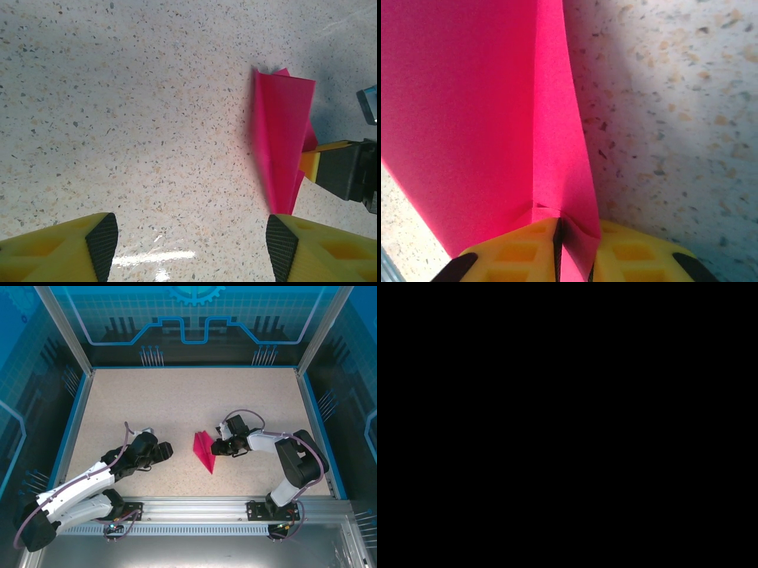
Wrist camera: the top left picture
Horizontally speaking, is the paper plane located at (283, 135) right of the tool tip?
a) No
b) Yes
b
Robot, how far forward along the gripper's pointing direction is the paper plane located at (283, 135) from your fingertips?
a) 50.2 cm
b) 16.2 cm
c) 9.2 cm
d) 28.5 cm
b
